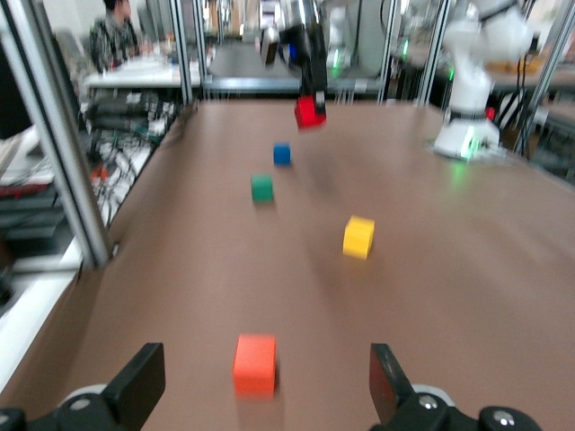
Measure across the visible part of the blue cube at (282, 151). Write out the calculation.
Physical size ≈ 6.9 cm
Opposite edges: (282, 143), (282, 166)
Size in pixels = 166 - 143 = 23 px
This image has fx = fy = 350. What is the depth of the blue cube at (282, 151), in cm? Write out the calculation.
Distance from the camera = focal length * physical size / size in pixels = 350 * 6.9 / 23 = 105.0 cm
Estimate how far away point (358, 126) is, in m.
1.410
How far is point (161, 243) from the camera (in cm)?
69.5
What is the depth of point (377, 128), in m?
1.381
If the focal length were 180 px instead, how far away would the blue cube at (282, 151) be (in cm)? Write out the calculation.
Distance from the camera = focal length * physical size / size in pixels = 180 * 6.9 / 23 = 54.0 cm
